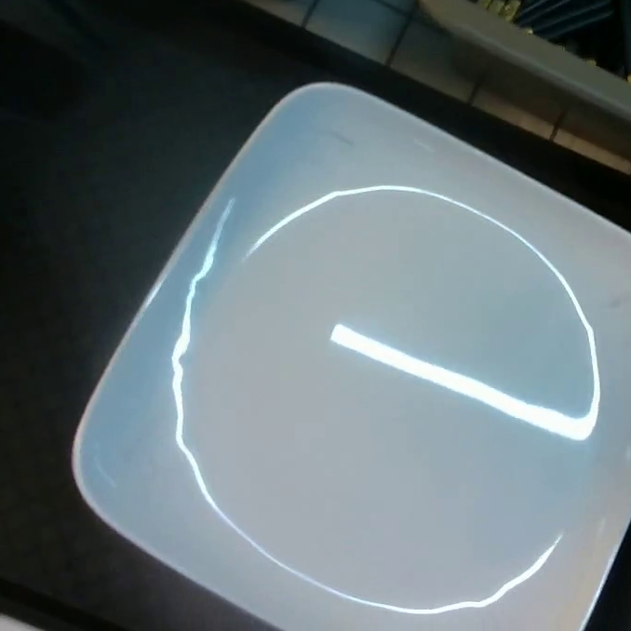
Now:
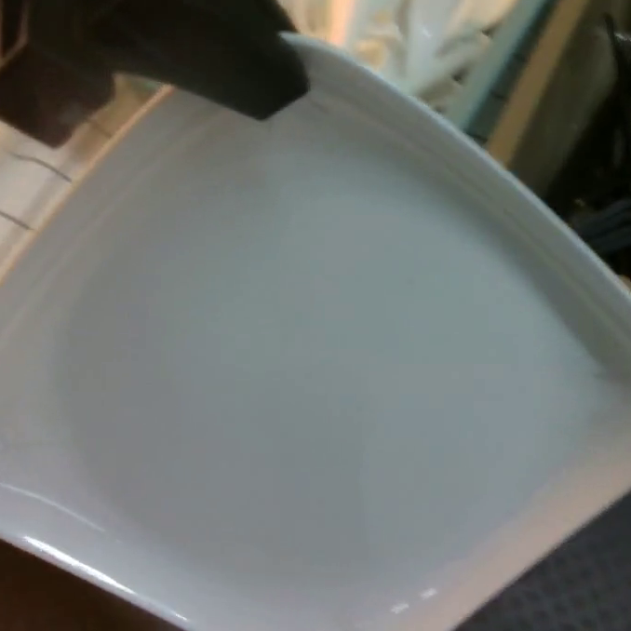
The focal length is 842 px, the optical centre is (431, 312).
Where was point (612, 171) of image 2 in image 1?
out of view
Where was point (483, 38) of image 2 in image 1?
out of view
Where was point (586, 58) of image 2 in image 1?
out of view
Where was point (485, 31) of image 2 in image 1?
out of view
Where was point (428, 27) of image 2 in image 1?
out of view
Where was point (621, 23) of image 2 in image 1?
out of view
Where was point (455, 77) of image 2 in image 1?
out of view
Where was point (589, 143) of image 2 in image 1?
out of view
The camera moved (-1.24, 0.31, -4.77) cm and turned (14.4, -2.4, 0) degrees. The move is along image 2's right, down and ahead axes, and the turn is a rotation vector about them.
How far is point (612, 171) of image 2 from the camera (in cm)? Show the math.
Same point in image 1: out of view, so can't triangulate
Estimated depth: about 55.1 cm
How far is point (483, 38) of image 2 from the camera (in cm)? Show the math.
Same point in image 1: out of view, so can't triangulate
Estimated depth: about 54.4 cm
